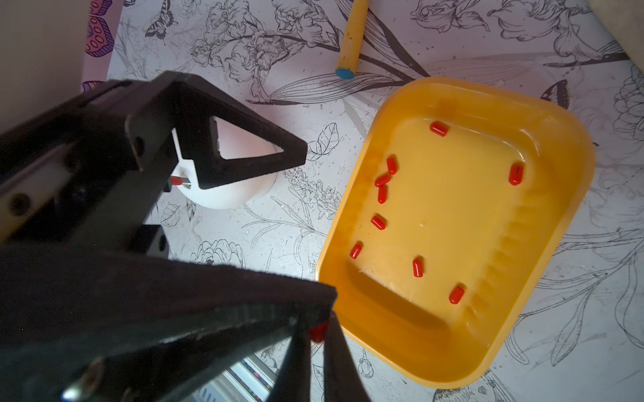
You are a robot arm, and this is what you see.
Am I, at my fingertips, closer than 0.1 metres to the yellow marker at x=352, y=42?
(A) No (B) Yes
A
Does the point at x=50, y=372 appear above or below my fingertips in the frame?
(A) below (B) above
A
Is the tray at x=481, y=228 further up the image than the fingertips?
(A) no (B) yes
B
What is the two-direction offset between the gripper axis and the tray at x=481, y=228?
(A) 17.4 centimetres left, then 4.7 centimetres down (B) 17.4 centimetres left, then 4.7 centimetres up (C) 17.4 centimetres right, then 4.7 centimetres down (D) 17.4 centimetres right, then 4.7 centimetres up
C
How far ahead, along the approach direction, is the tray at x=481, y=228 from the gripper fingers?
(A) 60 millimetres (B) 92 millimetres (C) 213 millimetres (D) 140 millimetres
D
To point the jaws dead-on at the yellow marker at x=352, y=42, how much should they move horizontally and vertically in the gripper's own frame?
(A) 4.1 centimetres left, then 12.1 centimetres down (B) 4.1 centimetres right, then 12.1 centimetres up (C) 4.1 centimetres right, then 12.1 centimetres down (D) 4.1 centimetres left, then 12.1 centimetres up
B
